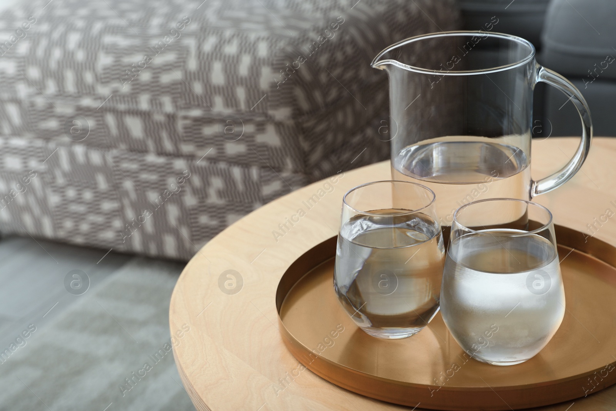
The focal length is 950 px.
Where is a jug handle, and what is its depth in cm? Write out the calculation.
Position in the image: (586, 133)
Endpoints: (561, 185), (567, 80)
Size in pixels = √((567 − 561)² + (185 − 80)²) = 105 px
Physical size ≈ 9.3 cm
Depth = focal length × physical size ÷ size in pixels = 950 × 9.3 ÷ 105 = 84.1 cm
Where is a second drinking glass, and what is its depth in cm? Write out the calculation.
Position in the image: (389, 257)
Endpoints: (388, 181), (390, 338)
Size in pixels = √((390 − 388)² + (338 − 181)²) = 157 px
Physical size ≈ 11.9 cm
Depth = focal length × physical size ÷ size in pixels = 950 × 11.9 ÷ 157 = 72.0 cm
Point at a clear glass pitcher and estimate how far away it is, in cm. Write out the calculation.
Position in the image: (469, 116)
Endpoints: (386, 48), (556, 187)
Size in pixels = √((556 − 386)² + (187 − 48)²) = 220 px
Physical size ≈ 18.7 cm
Depth = focal length × physical size ÷ size in pixels = 950 × 18.7 ÷ 220 = 80.8 cm
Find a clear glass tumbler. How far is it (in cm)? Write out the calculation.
Position in the image: (502, 281)
Endpoints: (502, 198), (503, 364)
Size in pixels = √((503 − 502)² + (364 − 198)²) = 166 px
Physical size ≈ 11.9 cm
Depth = focal length × physical size ÷ size in pixels = 950 × 11.9 ÷ 166 = 68.1 cm
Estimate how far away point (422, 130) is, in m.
0.814
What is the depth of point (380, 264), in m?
0.707
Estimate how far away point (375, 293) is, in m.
0.714
